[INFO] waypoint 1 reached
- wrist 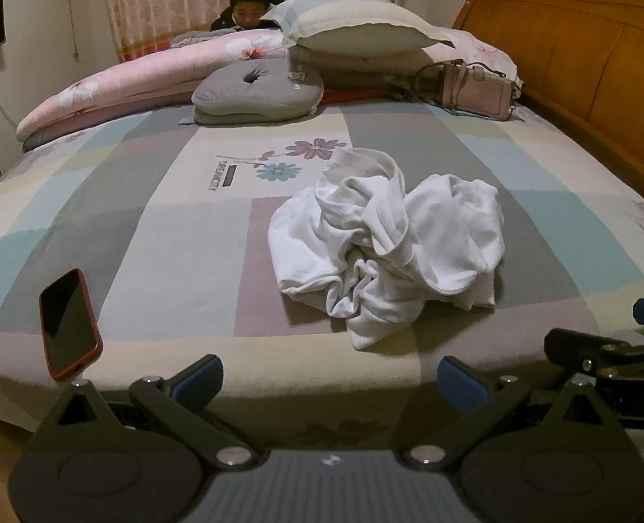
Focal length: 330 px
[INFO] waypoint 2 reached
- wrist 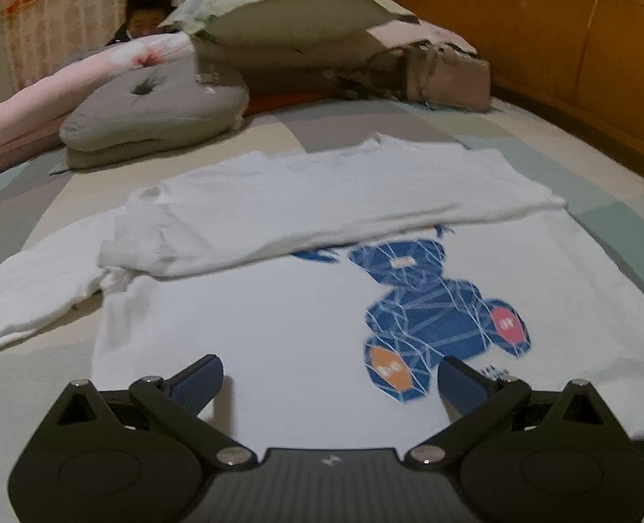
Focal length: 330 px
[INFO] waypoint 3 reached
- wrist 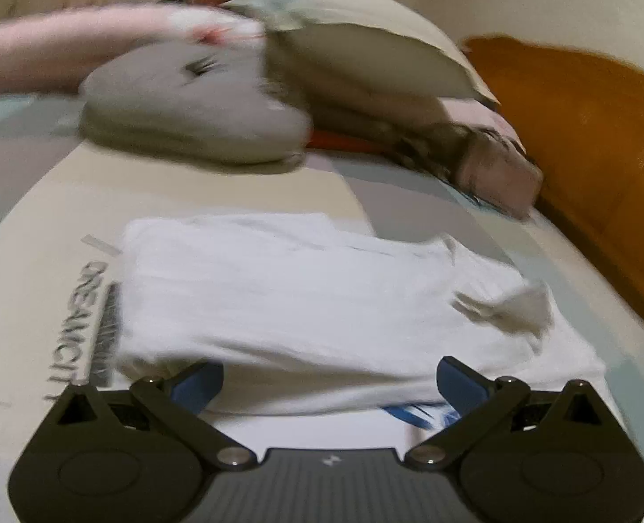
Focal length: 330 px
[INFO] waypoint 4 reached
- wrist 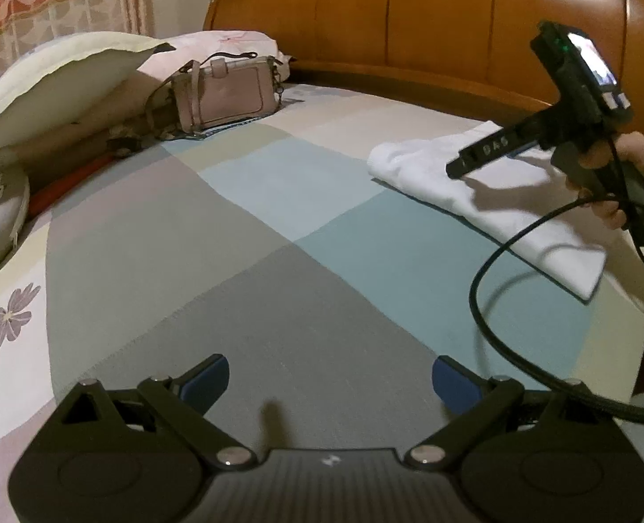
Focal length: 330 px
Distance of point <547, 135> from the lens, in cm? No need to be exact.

approximately 20 cm

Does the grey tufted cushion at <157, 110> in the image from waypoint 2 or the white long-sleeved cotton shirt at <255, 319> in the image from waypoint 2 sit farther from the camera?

the grey tufted cushion

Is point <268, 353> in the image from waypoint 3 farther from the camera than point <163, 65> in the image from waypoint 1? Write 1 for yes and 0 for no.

0

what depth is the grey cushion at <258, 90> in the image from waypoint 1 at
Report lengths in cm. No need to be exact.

approximately 68 cm

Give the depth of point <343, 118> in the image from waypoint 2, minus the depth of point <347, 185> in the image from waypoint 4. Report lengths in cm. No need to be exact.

14 cm

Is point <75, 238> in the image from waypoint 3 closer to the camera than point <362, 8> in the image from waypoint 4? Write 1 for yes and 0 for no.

1

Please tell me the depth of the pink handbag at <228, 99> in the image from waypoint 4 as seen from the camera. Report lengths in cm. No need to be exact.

approximately 60 cm

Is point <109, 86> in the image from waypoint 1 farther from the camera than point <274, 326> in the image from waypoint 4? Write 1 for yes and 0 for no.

1

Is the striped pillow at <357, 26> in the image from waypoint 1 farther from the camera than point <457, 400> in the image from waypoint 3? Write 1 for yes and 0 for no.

1

